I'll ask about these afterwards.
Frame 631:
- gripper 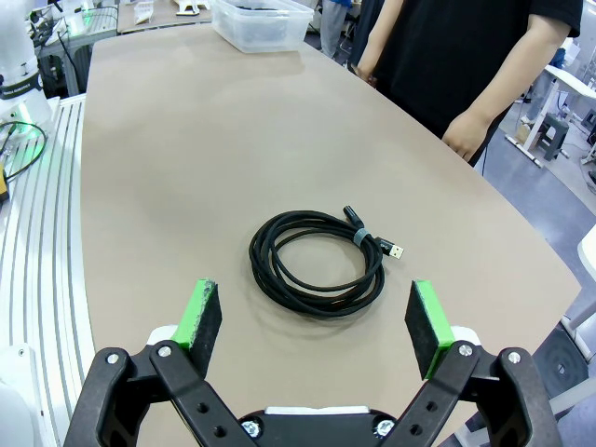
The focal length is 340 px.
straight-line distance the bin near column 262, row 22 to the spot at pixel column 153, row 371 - 79.5 centimeters
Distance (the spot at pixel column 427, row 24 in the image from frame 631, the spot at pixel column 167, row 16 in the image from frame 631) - 132.7 centimeters
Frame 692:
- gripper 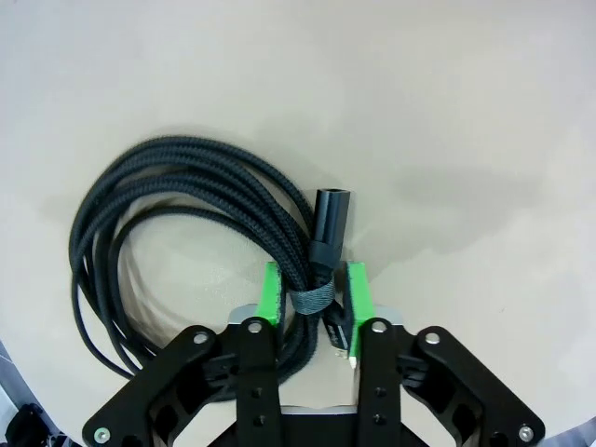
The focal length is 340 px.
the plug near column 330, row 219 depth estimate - 12.6 centimeters
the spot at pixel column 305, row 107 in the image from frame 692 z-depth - 12.7 centimeters
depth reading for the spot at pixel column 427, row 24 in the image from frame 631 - 65.5 centimeters
